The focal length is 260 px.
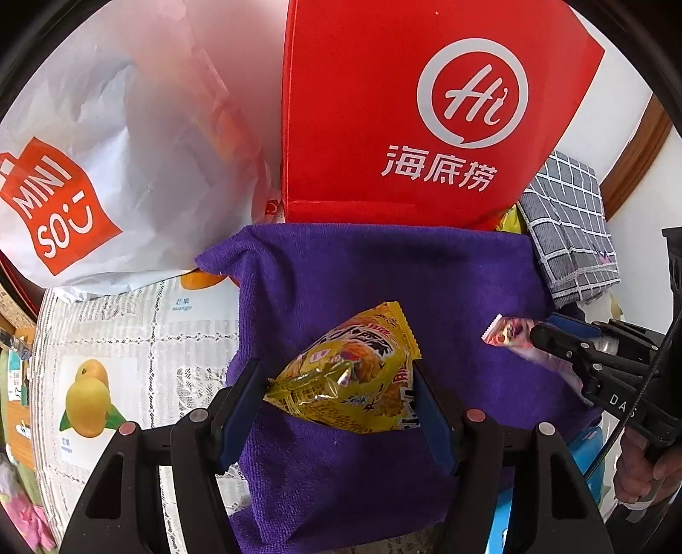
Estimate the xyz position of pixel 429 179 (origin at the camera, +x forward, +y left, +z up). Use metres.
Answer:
(0.173, -0.068, 0.086)

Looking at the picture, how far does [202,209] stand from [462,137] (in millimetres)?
178

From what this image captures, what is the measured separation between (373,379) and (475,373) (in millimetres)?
134

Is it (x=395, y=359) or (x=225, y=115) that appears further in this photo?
(x=225, y=115)

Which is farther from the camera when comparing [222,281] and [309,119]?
[222,281]

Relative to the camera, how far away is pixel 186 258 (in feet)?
0.549

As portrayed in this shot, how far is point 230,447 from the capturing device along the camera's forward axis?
6.8cm

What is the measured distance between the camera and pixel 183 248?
15.5 cm

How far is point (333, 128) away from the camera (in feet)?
0.425

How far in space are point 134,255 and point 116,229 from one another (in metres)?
0.027

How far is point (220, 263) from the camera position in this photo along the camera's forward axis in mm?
165

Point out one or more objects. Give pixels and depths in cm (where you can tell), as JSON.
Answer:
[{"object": "white Miniso bag", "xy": [105, 171]}, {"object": "fruit-print tablecloth", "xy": [128, 362], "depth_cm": 14.8}, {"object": "red Haidilao bag", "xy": [404, 106], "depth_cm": 11.9}, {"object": "pink packet", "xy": [507, 330], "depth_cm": 19.4}, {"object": "yellow snack packet", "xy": [353, 374], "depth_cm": 9.4}, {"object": "purple towel", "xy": [384, 273], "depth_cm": 21.2}]

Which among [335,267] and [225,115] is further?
[335,267]

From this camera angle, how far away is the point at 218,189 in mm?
148

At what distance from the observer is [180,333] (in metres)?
0.168

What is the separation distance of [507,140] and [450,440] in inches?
7.71

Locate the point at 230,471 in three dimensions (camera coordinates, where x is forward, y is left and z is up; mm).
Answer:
(130, 68, -112)

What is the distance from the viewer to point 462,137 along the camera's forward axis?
5.43 inches
